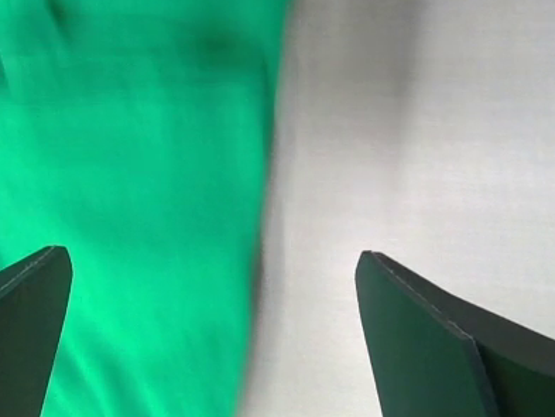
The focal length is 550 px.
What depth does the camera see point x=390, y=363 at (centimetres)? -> 12.4
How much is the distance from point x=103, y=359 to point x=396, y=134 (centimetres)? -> 18.6
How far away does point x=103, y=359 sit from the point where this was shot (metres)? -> 0.281
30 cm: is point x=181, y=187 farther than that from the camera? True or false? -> False.
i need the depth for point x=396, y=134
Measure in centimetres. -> 20.3
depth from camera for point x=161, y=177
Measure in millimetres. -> 230
